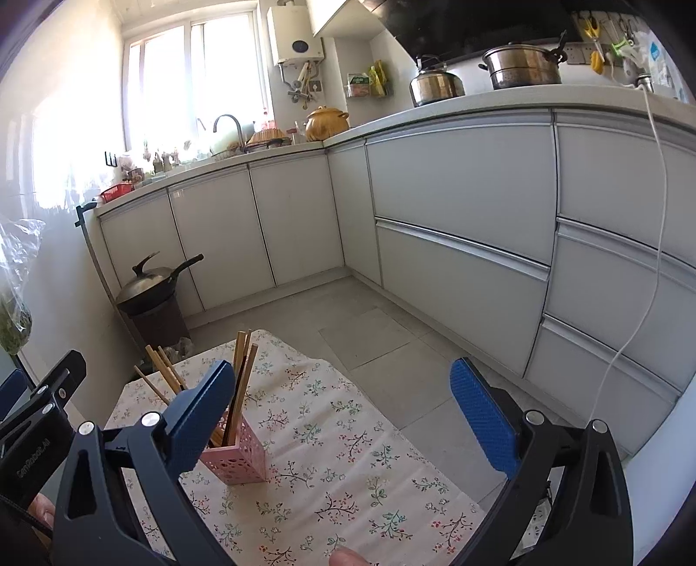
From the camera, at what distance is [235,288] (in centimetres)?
130.0

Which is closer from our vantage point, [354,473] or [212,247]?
[354,473]

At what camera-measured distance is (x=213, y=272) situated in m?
1.21

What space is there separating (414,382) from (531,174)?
2.176ft

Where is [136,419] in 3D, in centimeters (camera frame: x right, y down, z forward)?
(-45.7, 29.0, 40.4)

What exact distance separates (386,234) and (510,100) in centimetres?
70.4

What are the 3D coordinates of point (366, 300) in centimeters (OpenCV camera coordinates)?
(10.8, 6.2, 130.3)

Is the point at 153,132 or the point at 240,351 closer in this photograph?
the point at 240,351

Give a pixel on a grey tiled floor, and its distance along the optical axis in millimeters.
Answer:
[391,322], 1106 millimeters

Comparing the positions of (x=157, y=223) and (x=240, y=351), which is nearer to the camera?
(x=240, y=351)

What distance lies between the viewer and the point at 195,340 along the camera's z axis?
1.17 m

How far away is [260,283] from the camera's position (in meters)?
1.35

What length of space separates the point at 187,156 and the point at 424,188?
1562 mm

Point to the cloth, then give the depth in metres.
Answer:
[348, 440], 0.366 metres

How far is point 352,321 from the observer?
1152mm

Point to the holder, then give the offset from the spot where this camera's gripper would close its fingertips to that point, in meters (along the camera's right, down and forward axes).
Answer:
[237,453], offset (-0.134, 0.170, 0.139)

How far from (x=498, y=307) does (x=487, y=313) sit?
4.8 centimetres

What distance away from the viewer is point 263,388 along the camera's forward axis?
487mm

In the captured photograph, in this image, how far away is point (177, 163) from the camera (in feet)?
4.60

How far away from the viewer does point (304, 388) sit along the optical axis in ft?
1.60
